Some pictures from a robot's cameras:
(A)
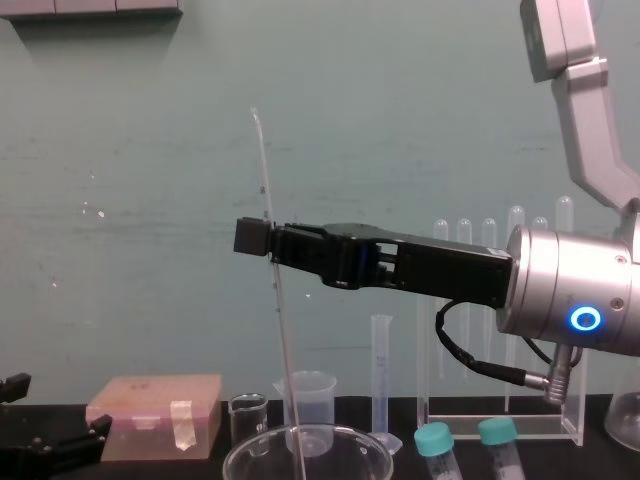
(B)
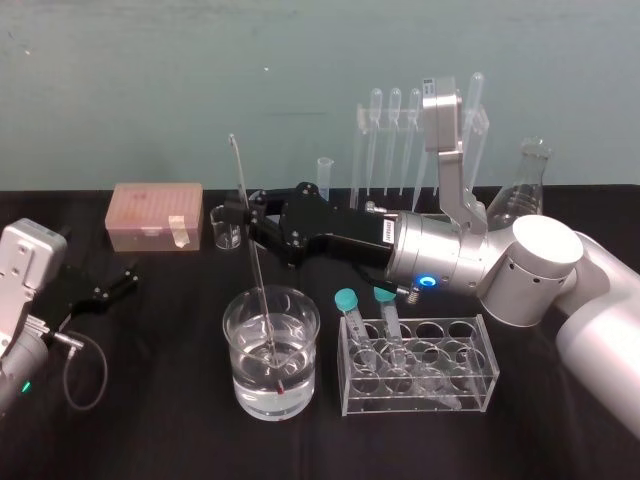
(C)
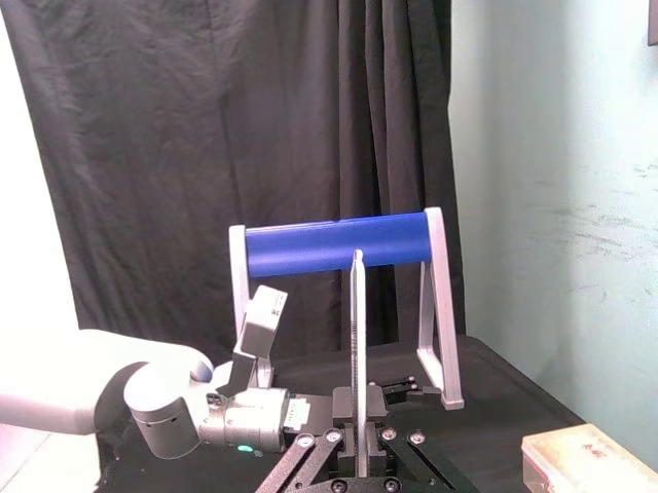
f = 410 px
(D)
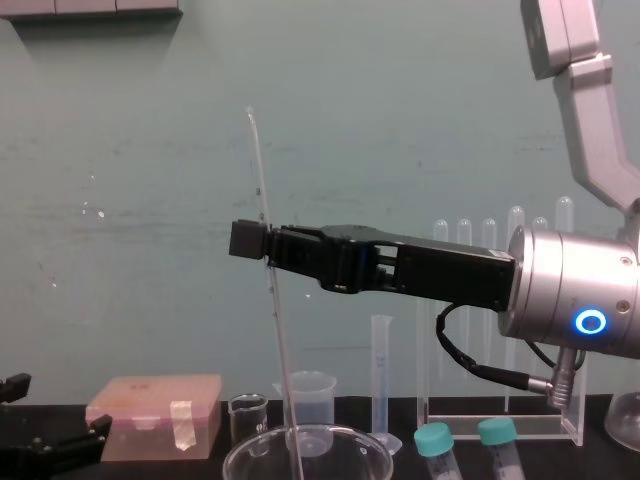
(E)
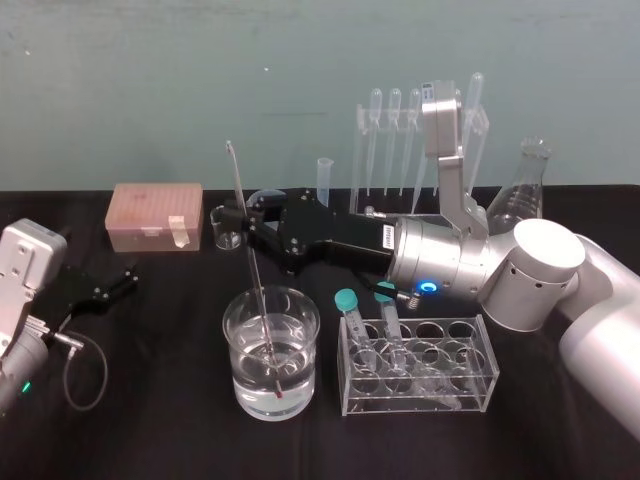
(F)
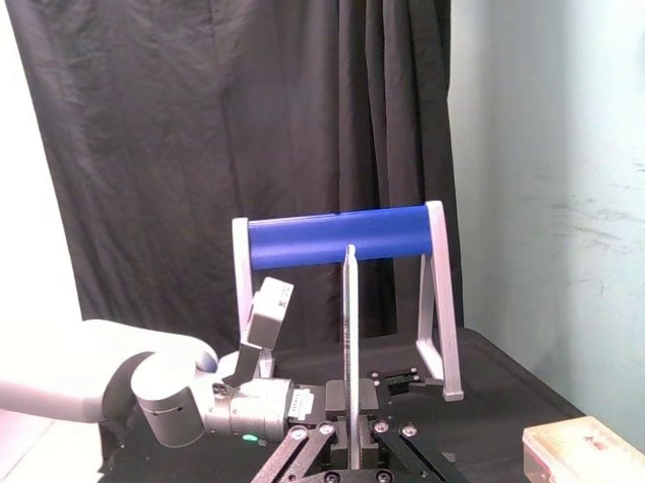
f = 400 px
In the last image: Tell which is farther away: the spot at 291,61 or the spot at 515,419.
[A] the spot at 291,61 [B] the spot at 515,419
A
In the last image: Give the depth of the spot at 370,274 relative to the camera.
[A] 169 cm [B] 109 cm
B
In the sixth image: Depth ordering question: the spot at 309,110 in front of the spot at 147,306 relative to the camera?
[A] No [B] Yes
B
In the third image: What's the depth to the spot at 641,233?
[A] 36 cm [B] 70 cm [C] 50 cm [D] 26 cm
B
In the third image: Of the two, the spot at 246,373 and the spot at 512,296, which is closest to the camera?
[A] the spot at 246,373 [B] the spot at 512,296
A
